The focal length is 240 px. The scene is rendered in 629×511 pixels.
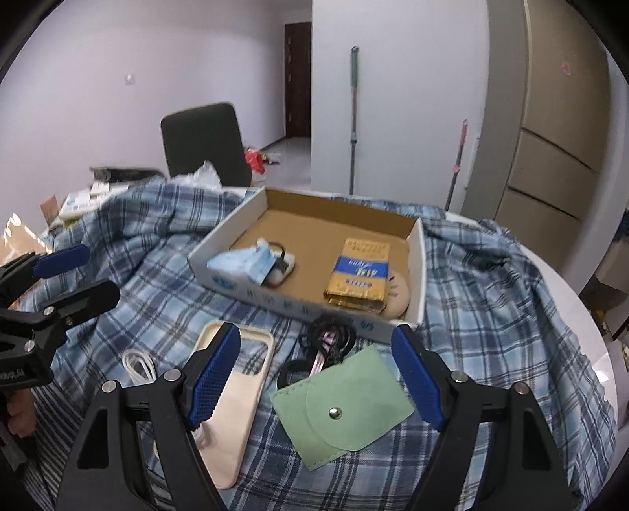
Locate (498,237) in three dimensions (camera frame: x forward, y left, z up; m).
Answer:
(0.274, -0.268, 0.036)

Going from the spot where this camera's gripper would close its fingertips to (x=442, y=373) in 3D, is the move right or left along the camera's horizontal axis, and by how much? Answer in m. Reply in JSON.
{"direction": "right", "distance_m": 0.046}

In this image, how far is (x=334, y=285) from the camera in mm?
223

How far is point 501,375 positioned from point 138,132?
2136 mm

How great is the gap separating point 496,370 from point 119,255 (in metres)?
0.487

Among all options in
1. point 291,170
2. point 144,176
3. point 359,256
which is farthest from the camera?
point 291,170

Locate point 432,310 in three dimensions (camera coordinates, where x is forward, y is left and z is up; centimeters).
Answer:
(23.8, -12.9, -5.3)

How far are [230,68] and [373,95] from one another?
6.610 ft

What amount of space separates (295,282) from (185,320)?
0.130 m

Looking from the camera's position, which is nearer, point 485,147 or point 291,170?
point 485,147

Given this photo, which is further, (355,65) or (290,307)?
(355,65)

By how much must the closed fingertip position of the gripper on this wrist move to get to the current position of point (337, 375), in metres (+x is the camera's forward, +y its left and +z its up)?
(0.042, -0.018, -0.051)

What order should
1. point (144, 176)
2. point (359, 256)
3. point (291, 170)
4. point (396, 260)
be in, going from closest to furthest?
point (359, 256) → point (396, 260) → point (144, 176) → point (291, 170)

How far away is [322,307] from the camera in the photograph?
0.664ft

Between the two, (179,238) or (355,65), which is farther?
(355,65)

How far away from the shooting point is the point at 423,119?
1014 mm

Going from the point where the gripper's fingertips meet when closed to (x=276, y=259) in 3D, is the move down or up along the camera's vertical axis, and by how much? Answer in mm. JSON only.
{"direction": "up", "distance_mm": 40}

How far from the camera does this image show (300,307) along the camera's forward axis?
215mm

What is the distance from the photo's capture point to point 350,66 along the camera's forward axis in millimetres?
943

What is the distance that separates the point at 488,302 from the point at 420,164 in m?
1.174

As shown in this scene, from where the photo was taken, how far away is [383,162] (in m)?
1.240

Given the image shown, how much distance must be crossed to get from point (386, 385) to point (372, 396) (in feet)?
0.049

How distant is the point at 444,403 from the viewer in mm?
60

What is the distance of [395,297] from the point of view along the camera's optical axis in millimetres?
233

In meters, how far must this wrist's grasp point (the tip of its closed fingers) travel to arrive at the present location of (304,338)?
0.094

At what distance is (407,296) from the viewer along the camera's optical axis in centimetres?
23.5

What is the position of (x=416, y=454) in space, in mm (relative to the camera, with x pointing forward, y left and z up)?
(131, -80, -150)
